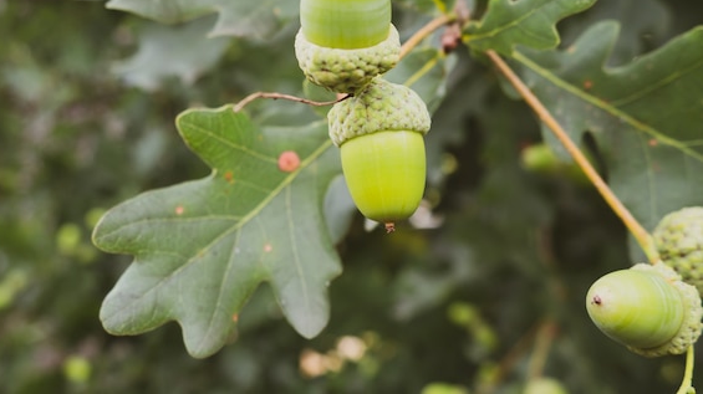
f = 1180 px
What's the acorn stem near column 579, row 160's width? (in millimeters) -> Approximately 2 mm
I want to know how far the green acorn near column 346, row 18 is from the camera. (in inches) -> Approximately 8.3 in
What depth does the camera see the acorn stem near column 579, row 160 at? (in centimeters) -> Approximately 25.9 cm
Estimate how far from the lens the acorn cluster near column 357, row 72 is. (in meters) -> Approximately 0.216 m
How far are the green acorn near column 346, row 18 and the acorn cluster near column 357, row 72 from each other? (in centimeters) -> Approximately 1.1 cm
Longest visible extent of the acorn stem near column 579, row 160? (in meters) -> Approximately 0.057 m
